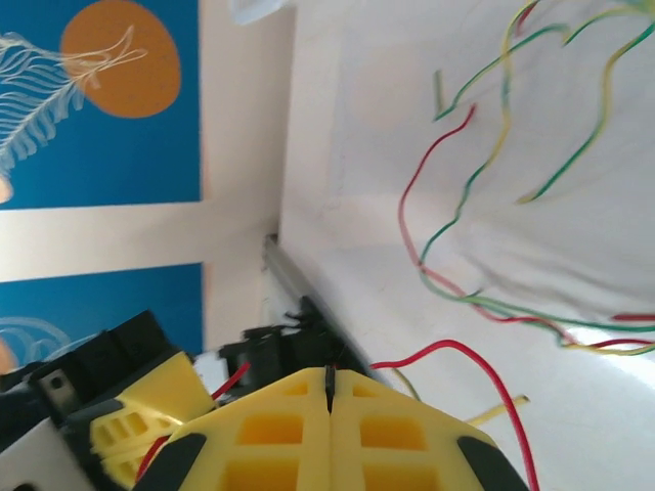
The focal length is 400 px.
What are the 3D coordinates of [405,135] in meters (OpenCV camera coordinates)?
(0.078, -0.107, 0.390)

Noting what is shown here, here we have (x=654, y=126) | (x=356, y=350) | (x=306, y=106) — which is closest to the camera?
(x=654, y=126)

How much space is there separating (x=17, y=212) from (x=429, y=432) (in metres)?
0.741

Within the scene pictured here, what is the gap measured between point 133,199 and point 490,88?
587mm

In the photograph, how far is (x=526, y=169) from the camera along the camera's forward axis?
275 mm

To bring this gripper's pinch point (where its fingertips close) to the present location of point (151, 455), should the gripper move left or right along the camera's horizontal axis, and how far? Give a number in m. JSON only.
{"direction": "left", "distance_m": 0.077}

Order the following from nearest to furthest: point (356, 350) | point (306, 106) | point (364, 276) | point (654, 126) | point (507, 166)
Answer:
1. point (654, 126)
2. point (507, 166)
3. point (364, 276)
4. point (356, 350)
5. point (306, 106)

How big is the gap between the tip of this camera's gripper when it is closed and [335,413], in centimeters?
2.4

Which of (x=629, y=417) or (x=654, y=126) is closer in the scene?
(x=654, y=126)

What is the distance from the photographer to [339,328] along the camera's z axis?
0.558m

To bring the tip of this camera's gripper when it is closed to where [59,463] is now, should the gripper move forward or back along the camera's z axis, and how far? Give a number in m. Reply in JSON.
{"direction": "forward", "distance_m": 0.101}

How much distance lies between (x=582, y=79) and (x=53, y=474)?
1.159 ft

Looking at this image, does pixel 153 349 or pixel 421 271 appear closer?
pixel 153 349

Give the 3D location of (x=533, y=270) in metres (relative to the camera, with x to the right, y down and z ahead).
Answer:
(0.144, 0.017, 0.277)

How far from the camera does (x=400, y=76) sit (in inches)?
15.30

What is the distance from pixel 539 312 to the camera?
0.903ft

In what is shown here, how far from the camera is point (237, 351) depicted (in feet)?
1.647

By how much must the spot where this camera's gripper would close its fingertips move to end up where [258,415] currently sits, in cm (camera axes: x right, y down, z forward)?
(-1.3, -0.3, -2.2)

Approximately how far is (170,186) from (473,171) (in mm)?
537

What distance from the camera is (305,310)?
0.631 metres

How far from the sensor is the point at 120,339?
223 mm

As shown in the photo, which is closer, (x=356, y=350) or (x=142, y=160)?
(x=356, y=350)

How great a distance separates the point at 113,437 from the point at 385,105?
36.6 cm

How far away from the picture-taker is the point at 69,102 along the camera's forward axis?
0.583m

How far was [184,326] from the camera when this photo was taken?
2.691 feet

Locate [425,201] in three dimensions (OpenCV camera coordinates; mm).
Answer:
(92, -41, 372)

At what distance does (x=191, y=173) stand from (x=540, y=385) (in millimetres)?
610
